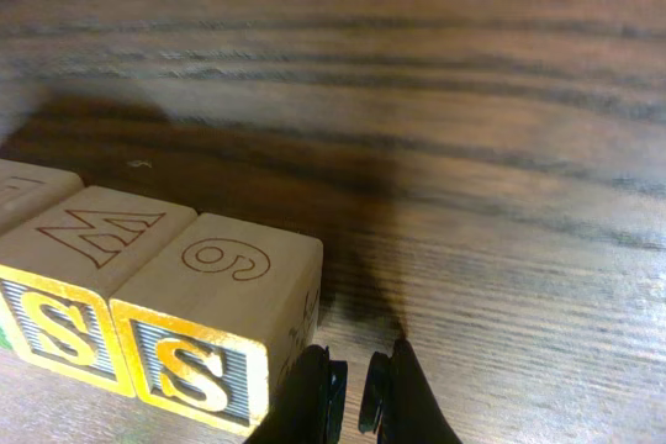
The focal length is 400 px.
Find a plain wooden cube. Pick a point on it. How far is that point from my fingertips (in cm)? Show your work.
Where the fingertips would meet: pixel (331, 367), depth ≈ 9.5 cm
Plain wooden cube: pixel (218, 302), depth ≈ 6.9 cm
Forward = object depth - fingertip depth = 6.9 - 9.5 = -2.6 cm
Right of the fingertips ≈ -1.9 cm
Down from the fingertips ≈ -2.1 cm
Distance = √(forward² + right² + down²) = √((-2.6)² + (-1.9)² + (-2.1)²) = 3.8 cm
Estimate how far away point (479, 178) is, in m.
0.071
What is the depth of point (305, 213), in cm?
8.5
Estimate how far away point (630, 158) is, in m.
0.063
